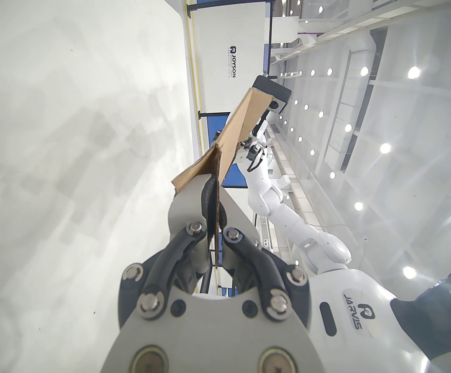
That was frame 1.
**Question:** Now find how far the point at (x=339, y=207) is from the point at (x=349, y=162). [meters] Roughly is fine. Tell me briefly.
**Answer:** About 1.3 m.

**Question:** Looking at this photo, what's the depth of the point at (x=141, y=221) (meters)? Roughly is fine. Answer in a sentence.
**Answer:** I'd say 0.3 m.

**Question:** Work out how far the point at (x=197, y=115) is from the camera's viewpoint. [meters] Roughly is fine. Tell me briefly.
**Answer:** Around 2.9 m.

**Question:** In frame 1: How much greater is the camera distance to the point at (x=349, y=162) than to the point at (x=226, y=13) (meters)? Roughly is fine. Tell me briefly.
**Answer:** 2.2 m, approximately.

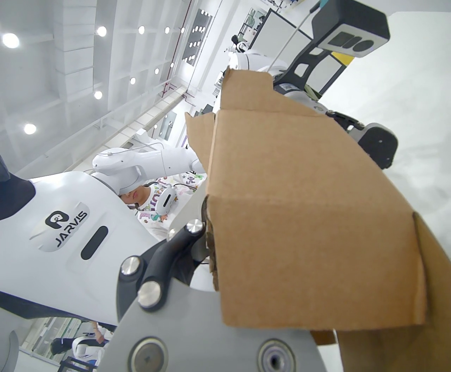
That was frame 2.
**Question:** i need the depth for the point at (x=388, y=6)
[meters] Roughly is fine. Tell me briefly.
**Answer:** 1.0 m from the camera.

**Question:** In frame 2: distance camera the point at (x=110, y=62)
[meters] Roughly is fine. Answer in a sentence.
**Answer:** It's 3.8 m away.

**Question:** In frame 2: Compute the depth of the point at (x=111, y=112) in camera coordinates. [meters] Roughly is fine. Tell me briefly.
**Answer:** Close to 4.5 m.

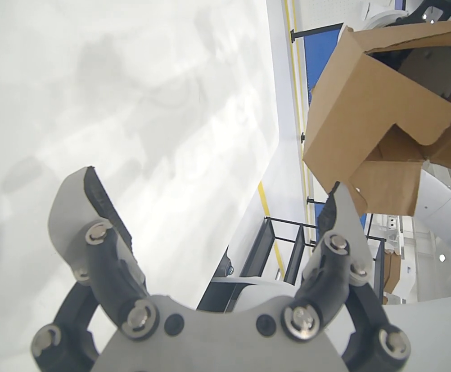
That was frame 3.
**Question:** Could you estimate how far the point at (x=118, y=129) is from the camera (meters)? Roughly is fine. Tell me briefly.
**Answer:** Estimated at 0.2 m.

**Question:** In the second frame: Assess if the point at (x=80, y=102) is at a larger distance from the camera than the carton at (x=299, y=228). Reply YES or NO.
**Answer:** YES

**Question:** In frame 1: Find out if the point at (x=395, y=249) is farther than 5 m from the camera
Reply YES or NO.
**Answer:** NO

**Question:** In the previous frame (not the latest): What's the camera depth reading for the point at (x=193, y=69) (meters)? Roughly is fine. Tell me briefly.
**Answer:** Roughly 5.6 m.

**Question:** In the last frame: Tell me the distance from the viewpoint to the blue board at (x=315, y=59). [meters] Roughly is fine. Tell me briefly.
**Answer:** Close to 2.6 m.

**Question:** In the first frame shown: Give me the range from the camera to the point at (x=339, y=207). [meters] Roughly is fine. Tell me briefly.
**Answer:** Roughly 4.6 m from the viewpoint.

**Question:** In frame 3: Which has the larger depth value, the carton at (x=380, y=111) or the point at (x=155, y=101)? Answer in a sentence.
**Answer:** It would be the point at (x=155, y=101).

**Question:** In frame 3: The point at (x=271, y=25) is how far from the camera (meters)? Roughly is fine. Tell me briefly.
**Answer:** Close to 2.1 m.

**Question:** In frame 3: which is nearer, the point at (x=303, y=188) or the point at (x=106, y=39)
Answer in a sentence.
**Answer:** It's the point at (x=106, y=39).

